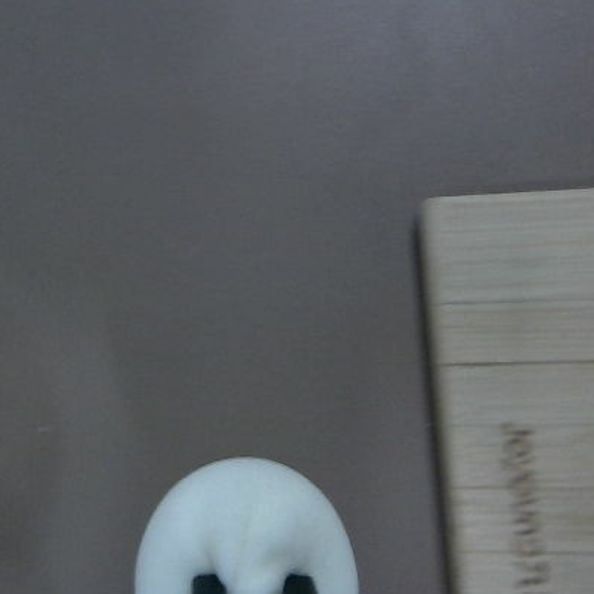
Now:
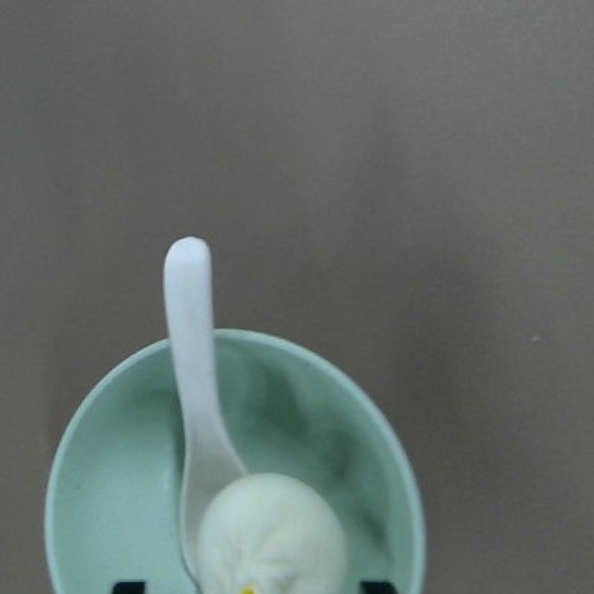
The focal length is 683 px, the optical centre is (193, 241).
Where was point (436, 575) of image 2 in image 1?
out of view
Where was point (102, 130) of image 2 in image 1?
out of view
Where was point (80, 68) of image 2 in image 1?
out of view
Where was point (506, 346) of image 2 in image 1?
[20, 424]
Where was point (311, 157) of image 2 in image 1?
out of view
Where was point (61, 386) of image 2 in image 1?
out of view
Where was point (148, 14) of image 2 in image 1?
out of view
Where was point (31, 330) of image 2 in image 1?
out of view
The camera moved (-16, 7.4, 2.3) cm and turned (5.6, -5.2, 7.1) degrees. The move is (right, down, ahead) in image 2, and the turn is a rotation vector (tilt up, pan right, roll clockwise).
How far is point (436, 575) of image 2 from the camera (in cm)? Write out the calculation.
Same point in image 1: out of view, so can't triangulate
Estimated depth ≈ 26.5 cm
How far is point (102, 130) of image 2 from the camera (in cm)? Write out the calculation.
Same point in image 1: out of view, so can't triangulate
Estimated depth ≈ 33.5 cm
